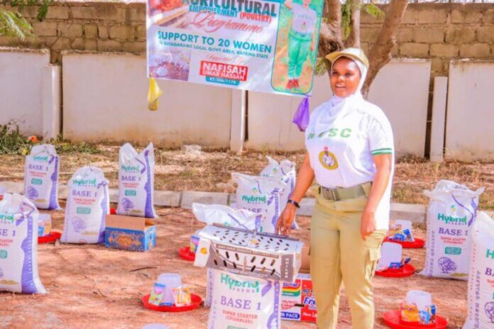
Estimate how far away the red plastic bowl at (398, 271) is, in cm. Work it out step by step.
Endpoints: (376, 275), (415, 268)
Physical size ≈ 31.1 cm
Size in pixels = √((415 − 376)² + (275 − 268)²) = 40 px
Focal length ≈ 710 px
Distance from the camera = focal length × physical size ÷ size in pixels = 710 × 31.1 ÷ 40 = 552.0 cm
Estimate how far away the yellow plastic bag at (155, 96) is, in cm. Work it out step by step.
Endpoints: (155, 78), (152, 110)
Physical size ≈ 28.6 cm
Size in pixels = √((155 − 152)² + (110 − 78)²) = 32 px
Distance from the camera = focal length × physical size ÷ size in pixels = 710 × 28.6 ÷ 32 = 634.6 cm
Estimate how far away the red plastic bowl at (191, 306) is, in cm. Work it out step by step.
Endpoints: (142, 303), (202, 302)
Physical size ≈ 39.2 cm
Size in pixels = √((202 − 142)² + (303 − 302)²) = 60 px
Distance from the camera = focal length × physical size ÷ size in pixels = 710 × 39.2 ÷ 60 = 463.9 cm
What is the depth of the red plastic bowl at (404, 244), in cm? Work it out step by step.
Endpoints: (384, 241), (425, 242)
Physical size ≈ 37.2 cm
Size in pixels = √((425 − 384)² + (242 − 241)²) = 41 px
Distance from the camera = focal length × physical size ÷ size in pixels = 710 × 37.2 ÷ 41 = 644.2 cm
